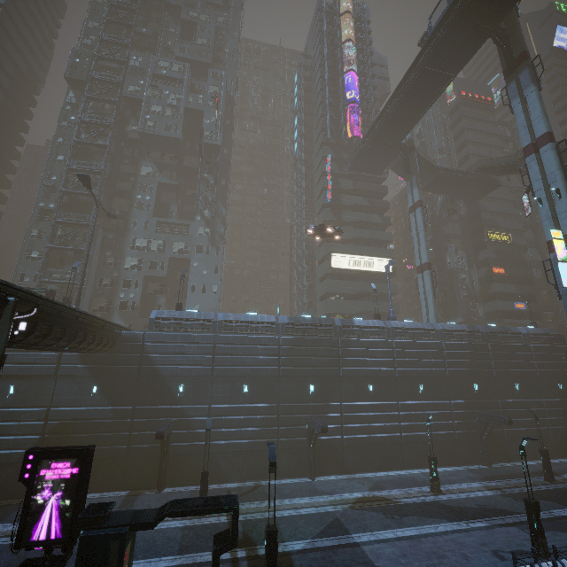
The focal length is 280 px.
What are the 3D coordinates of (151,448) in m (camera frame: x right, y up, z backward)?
(-10.50, -13.10, -22.47)

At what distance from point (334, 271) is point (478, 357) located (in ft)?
68.1

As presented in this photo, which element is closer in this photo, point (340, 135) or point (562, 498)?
point (562, 498)

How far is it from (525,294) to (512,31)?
38.3 metres

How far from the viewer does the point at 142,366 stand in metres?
23.9

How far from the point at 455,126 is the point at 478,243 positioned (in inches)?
1028

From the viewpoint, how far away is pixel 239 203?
73.2m

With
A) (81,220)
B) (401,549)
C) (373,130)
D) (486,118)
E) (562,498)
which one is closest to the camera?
(401,549)

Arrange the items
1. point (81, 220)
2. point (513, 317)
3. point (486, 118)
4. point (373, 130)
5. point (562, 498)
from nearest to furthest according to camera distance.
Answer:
1. point (562, 498)
2. point (81, 220)
3. point (373, 130)
4. point (513, 317)
5. point (486, 118)

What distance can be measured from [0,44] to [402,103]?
6393 centimetres

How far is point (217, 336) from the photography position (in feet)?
84.6

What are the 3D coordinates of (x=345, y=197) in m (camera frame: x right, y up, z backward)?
(10.25, 14.38, -47.19)

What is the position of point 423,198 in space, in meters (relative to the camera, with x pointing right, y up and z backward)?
(28.50, 17.35, -57.53)

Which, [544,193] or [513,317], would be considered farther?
[513,317]

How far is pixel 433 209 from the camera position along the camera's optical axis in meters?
52.0

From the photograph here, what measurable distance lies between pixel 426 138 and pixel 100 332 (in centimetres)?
6394

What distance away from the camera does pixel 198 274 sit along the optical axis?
135 ft

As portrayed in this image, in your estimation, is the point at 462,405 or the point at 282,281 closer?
the point at 462,405

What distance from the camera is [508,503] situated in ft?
66.5

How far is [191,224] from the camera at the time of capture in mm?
42938

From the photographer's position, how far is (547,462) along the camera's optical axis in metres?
24.4

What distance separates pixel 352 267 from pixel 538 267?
1439 inches

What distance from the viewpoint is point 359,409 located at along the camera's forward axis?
2684 centimetres
